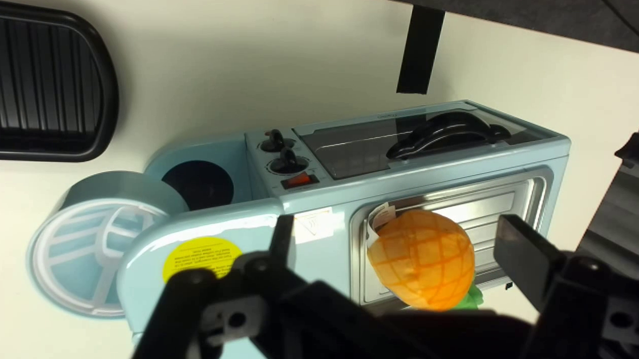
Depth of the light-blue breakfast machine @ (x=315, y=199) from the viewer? Approximately 311 mm.
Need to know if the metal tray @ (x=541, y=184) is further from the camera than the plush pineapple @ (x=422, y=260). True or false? True.
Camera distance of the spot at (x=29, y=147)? Approximately 409 mm.
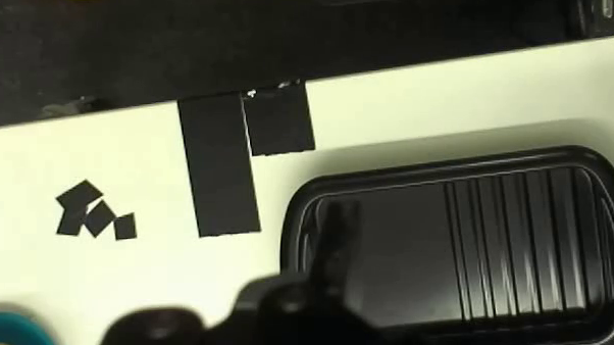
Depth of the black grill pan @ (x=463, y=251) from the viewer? Approximately 566 mm.
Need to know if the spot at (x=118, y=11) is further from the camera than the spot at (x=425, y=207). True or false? True.
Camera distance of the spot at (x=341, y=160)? Approximately 580 mm.
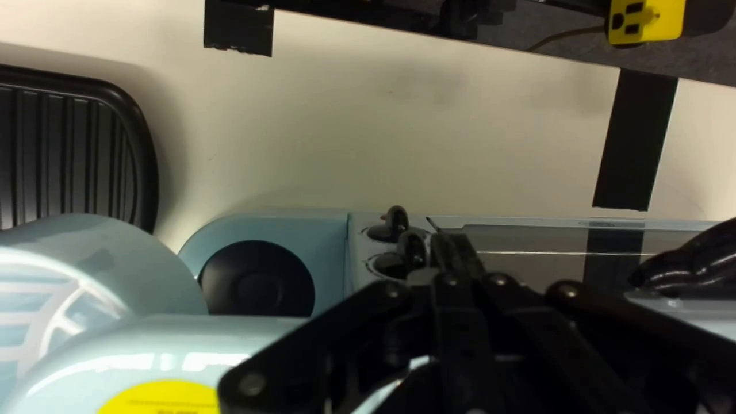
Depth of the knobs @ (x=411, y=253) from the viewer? Approximately 203 mm.
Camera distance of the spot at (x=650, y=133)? Approximately 341 mm.
